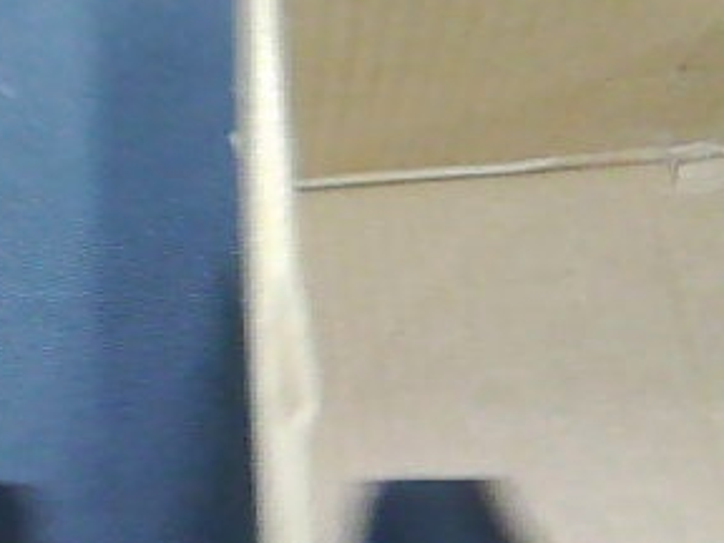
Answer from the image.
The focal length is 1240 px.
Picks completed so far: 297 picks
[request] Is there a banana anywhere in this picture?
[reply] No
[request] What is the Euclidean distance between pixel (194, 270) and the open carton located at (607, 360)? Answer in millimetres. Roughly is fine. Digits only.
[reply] 138
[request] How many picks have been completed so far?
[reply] So far, 297 picks have been completed.
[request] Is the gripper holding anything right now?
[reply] Nothing that can be seen
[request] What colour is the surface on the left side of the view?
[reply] Blue
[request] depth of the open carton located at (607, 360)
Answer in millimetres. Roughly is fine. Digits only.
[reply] 389
